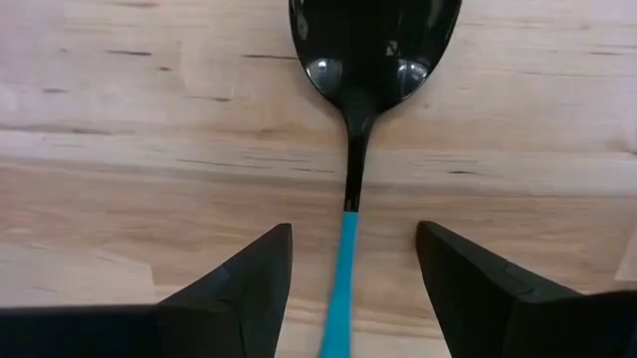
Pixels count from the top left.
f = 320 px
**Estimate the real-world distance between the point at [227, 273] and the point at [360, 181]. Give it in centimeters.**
~5.0cm

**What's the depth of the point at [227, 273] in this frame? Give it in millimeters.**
Close to 69mm.

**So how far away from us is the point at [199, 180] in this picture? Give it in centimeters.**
10.9cm, roughly.

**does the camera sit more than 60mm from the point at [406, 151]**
yep

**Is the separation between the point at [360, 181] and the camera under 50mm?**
nope

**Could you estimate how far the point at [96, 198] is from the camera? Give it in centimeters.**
The depth is 11.4cm.

